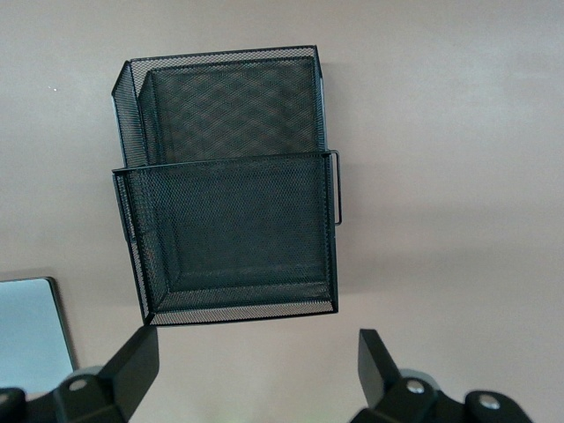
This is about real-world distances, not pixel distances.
Work out how far point (x=142, y=18) is from point (x=177, y=222). Best guess: 300mm.
What's the straight distance from point (x=387, y=112) over to point (x=429, y=95)? 68mm or so.
Using depth, how far is point (x=218, y=298) from point (x=432, y=289)? I'd say 361mm.
Along the viewing direction, how far away is point (x=387, y=112)? Looks like 519mm.
Depth reading at point (x=218, y=298)? About 475mm.
